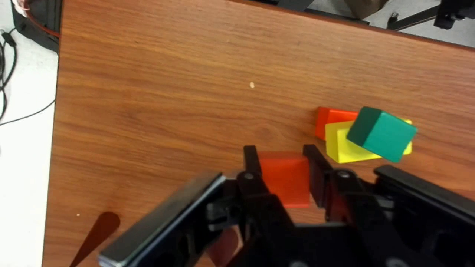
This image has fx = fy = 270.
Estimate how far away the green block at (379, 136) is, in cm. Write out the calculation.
True size: about 2.8 cm
Edges: (372, 152), (391, 114)
Size in the image = sqrt((391 - 372)^2 + (152 - 114)^2) = 42 px
Depth = focal length * true size / size in the image = 270 * 2.8 / 42 = 18.0 cm
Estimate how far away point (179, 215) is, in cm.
9.8
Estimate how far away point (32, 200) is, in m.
1.123
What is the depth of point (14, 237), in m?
1.155
